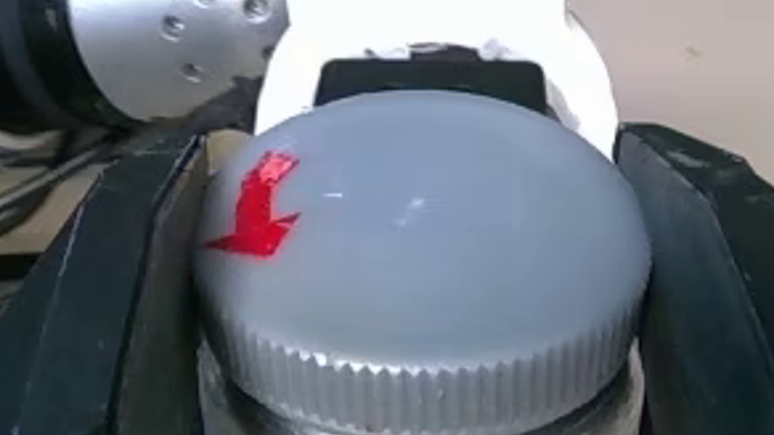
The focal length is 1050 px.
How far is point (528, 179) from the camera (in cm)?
12.1
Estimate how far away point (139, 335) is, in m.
0.09
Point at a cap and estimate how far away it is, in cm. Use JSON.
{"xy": [425, 240], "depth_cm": 11.4}
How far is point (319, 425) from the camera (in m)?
0.11
